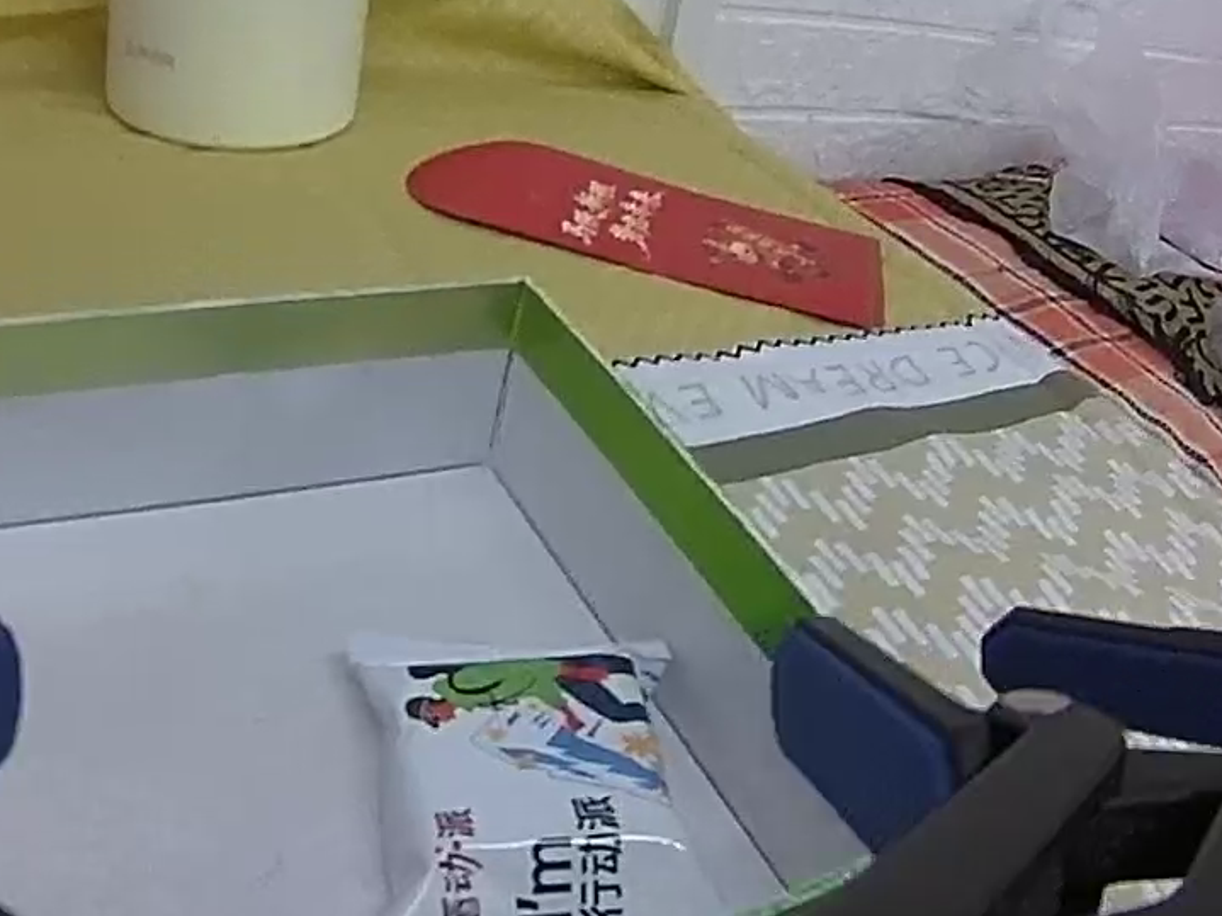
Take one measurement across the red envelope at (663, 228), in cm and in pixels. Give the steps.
Real size ≈ 23.0 cm
Edge pixels: (425, 161), (883, 290)
Size in the image = √((883 - 425)² + (290 - 161)²) = 476 px
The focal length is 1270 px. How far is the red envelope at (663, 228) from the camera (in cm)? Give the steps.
Depth = focal length × real size / size in the image = 1270 × 23.0 / 476 = 61.4 cm
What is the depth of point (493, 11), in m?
0.74
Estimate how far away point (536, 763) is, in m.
0.27
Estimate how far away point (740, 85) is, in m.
0.87
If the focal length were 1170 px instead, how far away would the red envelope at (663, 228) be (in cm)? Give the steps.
Depth = focal length × real size / size in the image = 1170 × 23.0 / 476 = 56.5 cm
